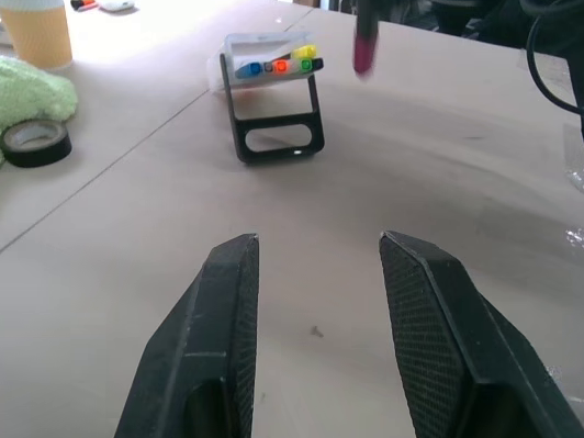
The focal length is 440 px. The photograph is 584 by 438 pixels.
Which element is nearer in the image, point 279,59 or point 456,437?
point 456,437

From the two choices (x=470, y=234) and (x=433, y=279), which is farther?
(x=470, y=234)

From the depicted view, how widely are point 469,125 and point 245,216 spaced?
27.1 cm

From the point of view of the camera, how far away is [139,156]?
0.36 meters

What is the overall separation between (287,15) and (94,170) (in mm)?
459

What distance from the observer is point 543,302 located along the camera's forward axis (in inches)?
11.01

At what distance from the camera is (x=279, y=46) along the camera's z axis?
37.6 centimetres

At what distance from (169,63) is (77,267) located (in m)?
0.32

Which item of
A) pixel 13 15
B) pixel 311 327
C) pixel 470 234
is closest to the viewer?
pixel 311 327

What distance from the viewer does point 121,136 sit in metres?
0.38

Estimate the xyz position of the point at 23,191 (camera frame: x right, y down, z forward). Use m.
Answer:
(-0.199, -0.020, 0.314)

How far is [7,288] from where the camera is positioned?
247 mm

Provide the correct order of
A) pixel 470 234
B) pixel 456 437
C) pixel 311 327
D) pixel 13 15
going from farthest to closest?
pixel 13 15 → pixel 470 234 → pixel 311 327 → pixel 456 437

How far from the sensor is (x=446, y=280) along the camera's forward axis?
7.4 centimetres

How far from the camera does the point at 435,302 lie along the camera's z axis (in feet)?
0.23

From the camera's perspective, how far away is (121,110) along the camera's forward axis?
0.42 metres

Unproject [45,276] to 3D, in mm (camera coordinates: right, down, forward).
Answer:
(-150, 35, 257)

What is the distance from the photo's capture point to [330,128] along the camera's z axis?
0.42m

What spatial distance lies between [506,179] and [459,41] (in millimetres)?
336

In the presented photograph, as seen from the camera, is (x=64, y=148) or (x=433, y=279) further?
(x=64, y=148)

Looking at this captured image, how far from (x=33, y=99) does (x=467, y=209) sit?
36.6 cm

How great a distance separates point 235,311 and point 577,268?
32.0cm

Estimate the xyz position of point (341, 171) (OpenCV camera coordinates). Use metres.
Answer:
(0.042, -0.040, 0.370)
